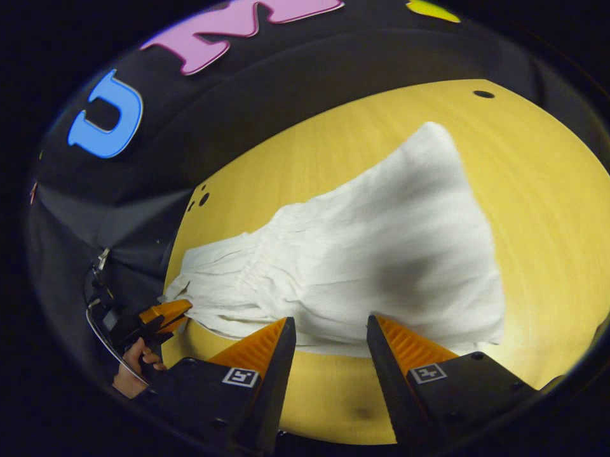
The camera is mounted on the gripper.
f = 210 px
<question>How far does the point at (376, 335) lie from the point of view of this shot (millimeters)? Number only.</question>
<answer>107</answer>
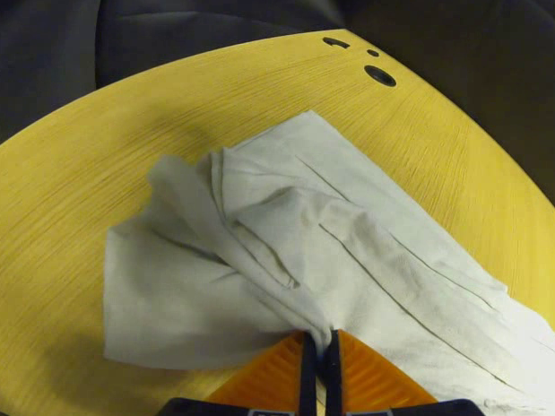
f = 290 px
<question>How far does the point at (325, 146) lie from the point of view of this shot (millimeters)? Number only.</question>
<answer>220</answer>
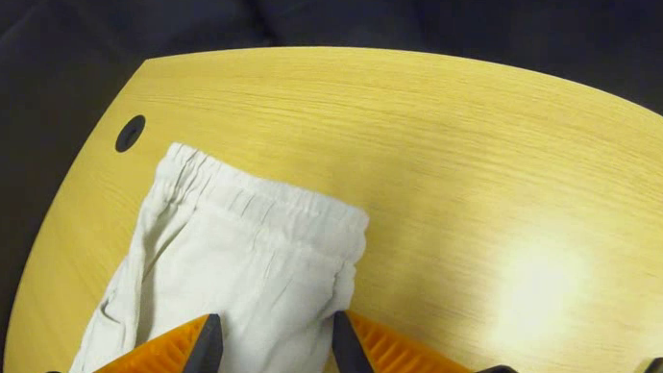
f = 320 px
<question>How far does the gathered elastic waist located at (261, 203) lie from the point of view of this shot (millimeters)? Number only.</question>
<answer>162</answer>
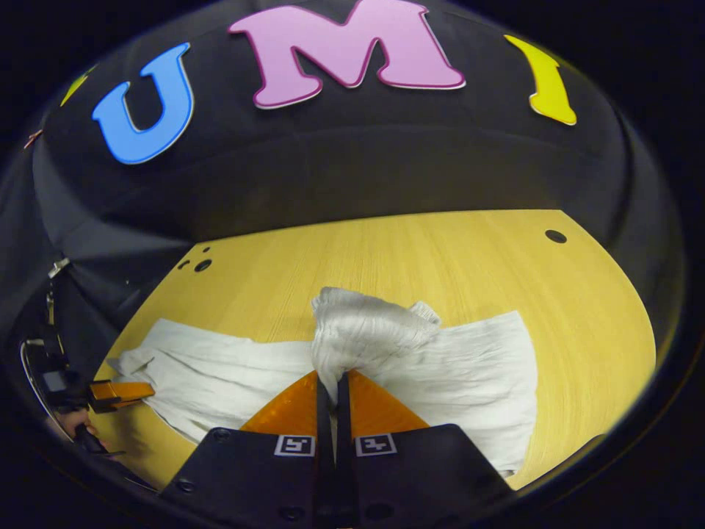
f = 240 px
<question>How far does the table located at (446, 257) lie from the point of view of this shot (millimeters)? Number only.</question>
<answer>392</answer>
